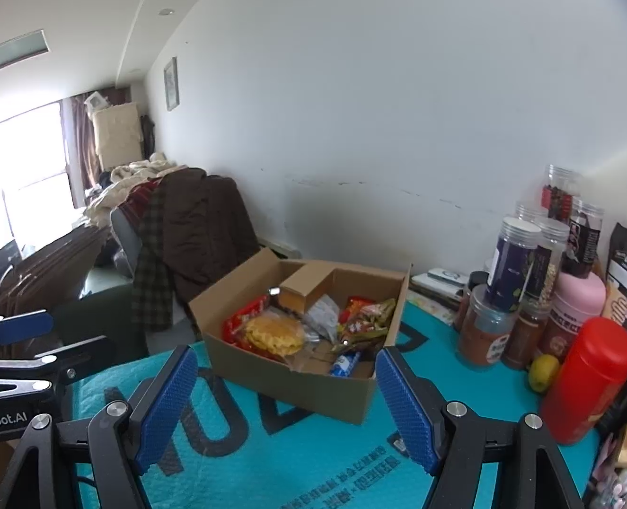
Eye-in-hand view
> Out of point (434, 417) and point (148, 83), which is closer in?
point (434, 417)
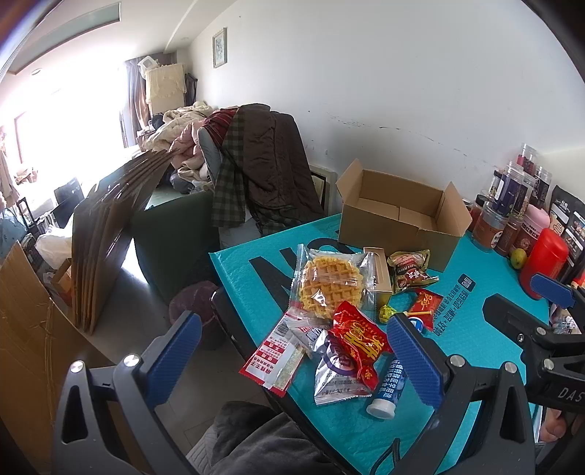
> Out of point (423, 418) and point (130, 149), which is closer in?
point (423, 418)
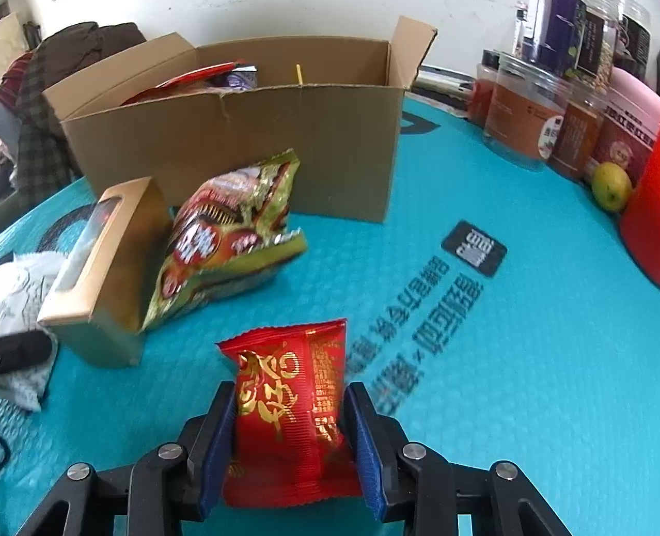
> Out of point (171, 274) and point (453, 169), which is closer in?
point (171, 274)
